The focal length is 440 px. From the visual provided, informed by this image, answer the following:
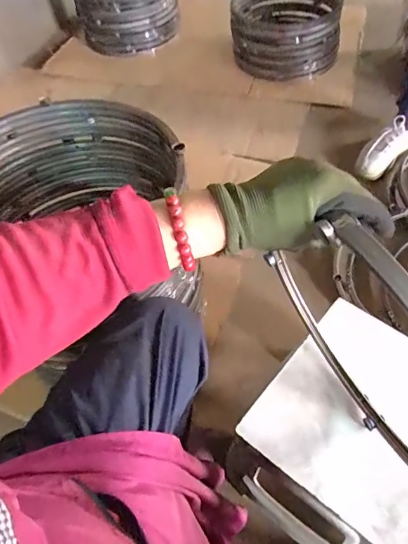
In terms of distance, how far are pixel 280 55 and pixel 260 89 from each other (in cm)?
12.5

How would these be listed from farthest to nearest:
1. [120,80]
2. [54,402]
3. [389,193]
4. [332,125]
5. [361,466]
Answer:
[120,80]
[332,125]
[389,193]
[361,466]
[54,402]

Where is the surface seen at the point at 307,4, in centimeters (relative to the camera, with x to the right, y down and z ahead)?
(41.1, -104.6, 171.9)

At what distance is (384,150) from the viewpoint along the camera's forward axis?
1.24 meters

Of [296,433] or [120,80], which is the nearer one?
[296,433]

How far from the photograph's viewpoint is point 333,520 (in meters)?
0.58

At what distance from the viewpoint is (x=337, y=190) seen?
12.41 inches

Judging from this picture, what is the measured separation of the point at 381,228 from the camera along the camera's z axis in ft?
1.13

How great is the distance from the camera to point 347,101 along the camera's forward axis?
1.51m

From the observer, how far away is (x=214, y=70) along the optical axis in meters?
1.60

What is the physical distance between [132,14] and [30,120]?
1.16 metres

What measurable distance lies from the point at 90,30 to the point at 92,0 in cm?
11.8

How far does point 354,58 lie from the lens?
1611 mm

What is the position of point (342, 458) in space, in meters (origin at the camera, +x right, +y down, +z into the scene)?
(0.192, 0.259, 0.581)

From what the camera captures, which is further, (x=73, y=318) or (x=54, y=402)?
(x=54, y=402)

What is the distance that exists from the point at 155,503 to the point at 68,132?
65.4 cm

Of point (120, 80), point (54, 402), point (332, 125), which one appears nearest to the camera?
point (54, 402)

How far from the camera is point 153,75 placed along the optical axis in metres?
1.66

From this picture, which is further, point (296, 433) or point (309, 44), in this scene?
point (309, 44)

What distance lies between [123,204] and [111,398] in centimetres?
28.6

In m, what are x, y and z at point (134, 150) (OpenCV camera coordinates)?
(-0.128, -0.229, 0.851)

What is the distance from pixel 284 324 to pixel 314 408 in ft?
2.05

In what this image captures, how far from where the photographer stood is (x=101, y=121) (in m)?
0.81
